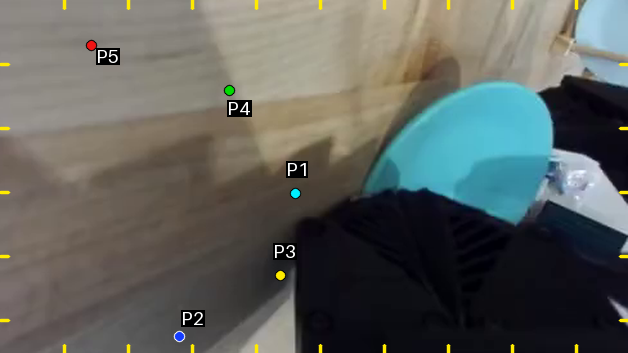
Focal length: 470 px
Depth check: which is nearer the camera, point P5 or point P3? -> Looks like point P5.
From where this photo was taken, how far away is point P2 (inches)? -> I'd say 5.1 in.
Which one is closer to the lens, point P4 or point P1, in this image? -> Point P4 is closest.
